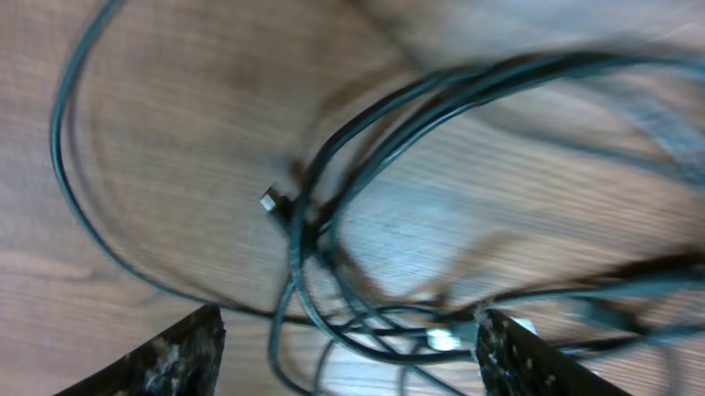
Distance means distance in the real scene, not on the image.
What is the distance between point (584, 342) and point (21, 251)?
11.38 inches

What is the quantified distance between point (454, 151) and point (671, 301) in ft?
0.385

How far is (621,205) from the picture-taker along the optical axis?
129 mm

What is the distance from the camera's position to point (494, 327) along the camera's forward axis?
0.282 feet

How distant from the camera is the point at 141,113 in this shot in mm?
136

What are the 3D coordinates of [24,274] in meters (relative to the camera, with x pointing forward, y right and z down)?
(0.198, -0.183, 0.042)

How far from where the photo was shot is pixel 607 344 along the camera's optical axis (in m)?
0.167

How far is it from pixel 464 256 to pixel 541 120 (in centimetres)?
6.2

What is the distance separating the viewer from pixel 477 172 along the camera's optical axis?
130 millimetres

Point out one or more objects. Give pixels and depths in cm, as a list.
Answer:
- plug (270, 200): 14.9 cm

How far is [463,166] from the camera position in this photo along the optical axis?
0.427ft

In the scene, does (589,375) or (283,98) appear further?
(283,98)

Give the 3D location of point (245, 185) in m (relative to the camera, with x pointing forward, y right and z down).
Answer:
(0.147, -0.045, -0.006)

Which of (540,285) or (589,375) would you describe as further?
(540,285)

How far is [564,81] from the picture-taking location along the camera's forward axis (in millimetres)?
111

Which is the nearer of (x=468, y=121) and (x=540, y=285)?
(x=468, y=121)

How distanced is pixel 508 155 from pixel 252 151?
9.4 cm

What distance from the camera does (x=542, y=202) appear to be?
0.438 feet
